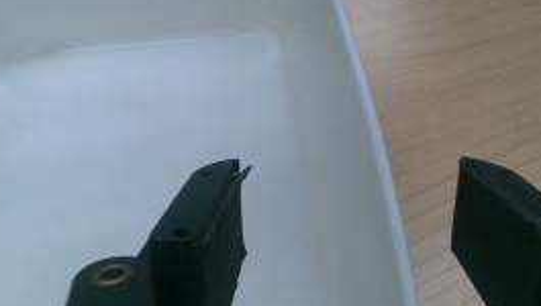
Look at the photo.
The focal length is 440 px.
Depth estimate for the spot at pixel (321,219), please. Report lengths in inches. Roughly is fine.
8 in
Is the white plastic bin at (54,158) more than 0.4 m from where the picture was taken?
No
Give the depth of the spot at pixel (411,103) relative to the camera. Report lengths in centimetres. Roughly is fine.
25 cm
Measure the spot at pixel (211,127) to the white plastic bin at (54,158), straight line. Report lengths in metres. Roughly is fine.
0.08 m
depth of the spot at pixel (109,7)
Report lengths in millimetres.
284 mm
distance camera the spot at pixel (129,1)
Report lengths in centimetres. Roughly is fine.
28 cm
